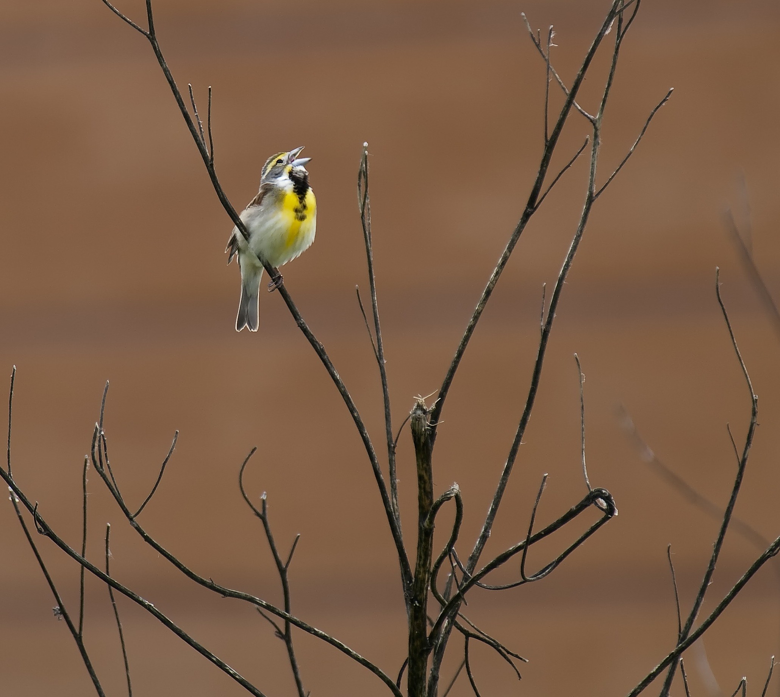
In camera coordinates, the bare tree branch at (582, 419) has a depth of 1.023 m.
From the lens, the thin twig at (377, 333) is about 1.058 m away.
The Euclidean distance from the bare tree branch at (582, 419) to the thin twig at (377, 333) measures 0.174 m.
